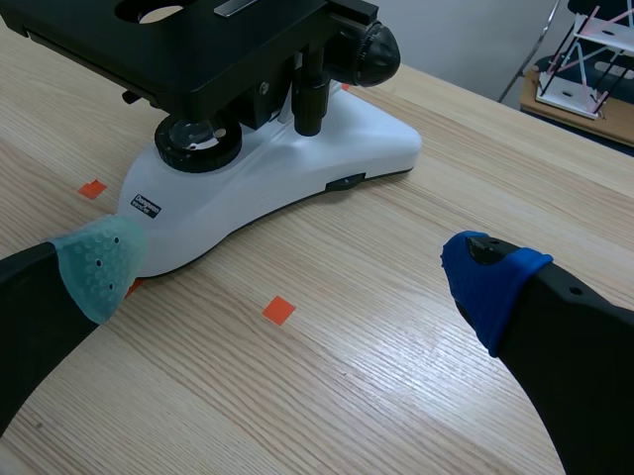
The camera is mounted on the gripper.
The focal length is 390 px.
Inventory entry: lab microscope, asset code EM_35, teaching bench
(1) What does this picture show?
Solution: A white and black microscope stands on a light wood-grain table, with two dark gripper fingers in the foreground.
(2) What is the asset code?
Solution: EM_35
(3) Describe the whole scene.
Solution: A microscope with a white base and black stage sits on a pale wooden table marked with small orange-red squares. Two black gripper fingers reach in from the sides, one with a teal tip and the other wrapped in blue. Part of a chair and a white rack-like object can be seen in the background.
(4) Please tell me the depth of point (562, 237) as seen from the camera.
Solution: 379 millimetres
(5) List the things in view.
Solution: Microscope, table, gripper fingers, orange-red markers, chair, white rack-like object
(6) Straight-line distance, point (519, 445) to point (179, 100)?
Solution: 304 millimetres
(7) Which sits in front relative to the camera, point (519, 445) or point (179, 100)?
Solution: point (179, 100)
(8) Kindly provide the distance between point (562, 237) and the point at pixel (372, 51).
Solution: 259 millimetres
